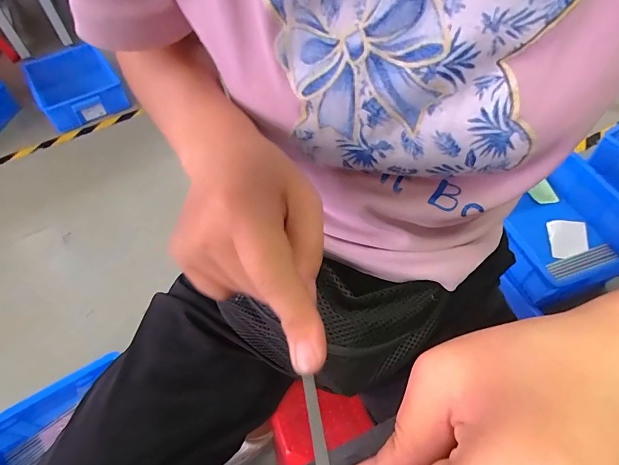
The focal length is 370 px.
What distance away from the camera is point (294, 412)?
0.430m

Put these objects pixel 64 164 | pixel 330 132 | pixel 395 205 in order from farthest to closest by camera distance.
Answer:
1. pixel 64 164
2. pixel 395 205
3. pixel 330 132

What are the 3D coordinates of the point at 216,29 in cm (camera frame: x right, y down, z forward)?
(-4.9, -10.6, 20.6)

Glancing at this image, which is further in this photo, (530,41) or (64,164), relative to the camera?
(64,164)

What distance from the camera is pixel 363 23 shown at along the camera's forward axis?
185 mm

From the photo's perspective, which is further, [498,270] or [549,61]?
[498,270]

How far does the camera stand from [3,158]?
1.386 meters

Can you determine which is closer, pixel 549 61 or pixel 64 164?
pixel 549 61

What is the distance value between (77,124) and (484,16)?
1.605m

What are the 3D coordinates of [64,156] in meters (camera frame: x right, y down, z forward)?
(-0.852, -0.261, 1.321)

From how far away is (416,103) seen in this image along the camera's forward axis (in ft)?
0.663

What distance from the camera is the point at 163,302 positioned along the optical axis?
1.387 feet

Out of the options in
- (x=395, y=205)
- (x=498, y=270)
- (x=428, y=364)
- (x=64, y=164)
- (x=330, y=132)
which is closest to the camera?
(x=428, y=364)

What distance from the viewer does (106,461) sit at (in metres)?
0.331

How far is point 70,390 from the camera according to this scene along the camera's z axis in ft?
2.218

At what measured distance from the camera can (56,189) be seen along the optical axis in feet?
4.168

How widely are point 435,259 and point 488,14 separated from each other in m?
0.182

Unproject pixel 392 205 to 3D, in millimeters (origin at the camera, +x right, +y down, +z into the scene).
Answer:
(60, -18, 273)

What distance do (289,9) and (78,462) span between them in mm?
400

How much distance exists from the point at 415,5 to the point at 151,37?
0.518ft

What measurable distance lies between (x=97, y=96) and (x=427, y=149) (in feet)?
5.224

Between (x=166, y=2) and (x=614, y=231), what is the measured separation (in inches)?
40.25

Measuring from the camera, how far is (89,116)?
1450 millimetres
